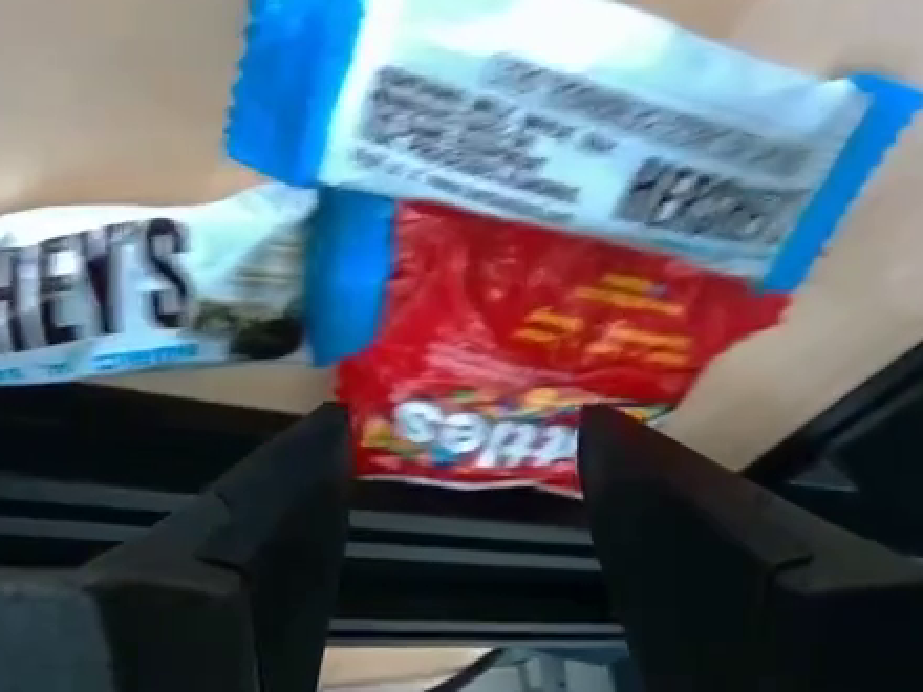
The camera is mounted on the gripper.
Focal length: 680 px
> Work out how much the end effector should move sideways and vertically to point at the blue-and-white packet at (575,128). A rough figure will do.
Right 0 inches, up 2 inches.
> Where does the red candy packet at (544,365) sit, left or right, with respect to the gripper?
Right.
